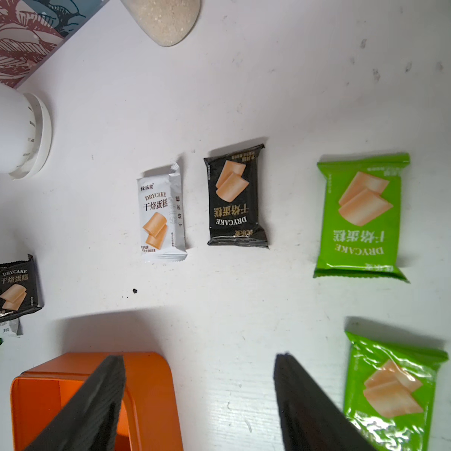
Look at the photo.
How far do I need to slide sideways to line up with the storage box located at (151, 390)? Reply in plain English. It comes to 4.1 centimeters to the left.
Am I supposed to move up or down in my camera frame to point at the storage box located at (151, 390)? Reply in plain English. Shift down, then it points at the storage box located at (151, 390).
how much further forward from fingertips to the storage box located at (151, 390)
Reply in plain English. Estimated 7.5 centimeters.
